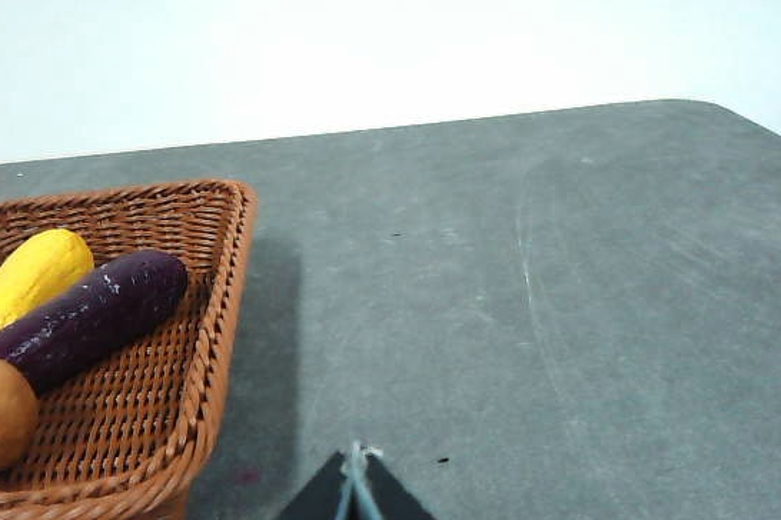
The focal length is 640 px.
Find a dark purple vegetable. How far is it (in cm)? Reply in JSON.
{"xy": [135, 292], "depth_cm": 35.4}
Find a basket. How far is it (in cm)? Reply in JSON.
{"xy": [93, 500], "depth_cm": 20.3}
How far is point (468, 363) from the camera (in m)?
0.35
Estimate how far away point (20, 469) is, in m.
0.29
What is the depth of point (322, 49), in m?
0.66
